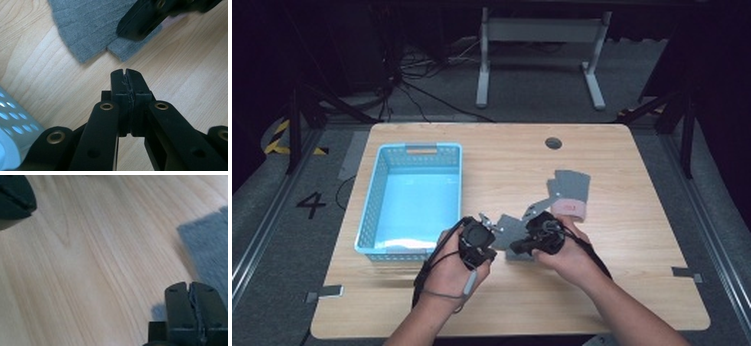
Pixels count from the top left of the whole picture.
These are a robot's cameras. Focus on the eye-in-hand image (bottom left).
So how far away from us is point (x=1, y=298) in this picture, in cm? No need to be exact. 18 cm or so.
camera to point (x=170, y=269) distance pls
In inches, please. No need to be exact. Close to 6 in.
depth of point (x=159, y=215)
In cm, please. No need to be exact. Approximately 16 cm.
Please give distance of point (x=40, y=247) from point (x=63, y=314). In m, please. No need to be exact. It's about 0.05 m.
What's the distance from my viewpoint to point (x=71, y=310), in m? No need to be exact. Looks like 0.16 m.
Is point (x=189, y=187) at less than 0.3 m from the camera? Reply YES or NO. YES
